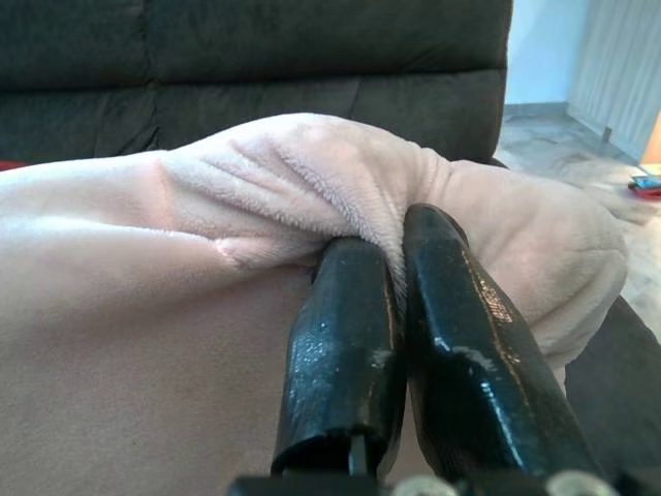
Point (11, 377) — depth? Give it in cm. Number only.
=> 8.4
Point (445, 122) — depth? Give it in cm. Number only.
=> 80.0
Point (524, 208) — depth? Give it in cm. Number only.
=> 10.2
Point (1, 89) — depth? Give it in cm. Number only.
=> 88.3
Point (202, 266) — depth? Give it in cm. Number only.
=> 9.0
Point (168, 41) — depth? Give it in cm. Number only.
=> 81.2
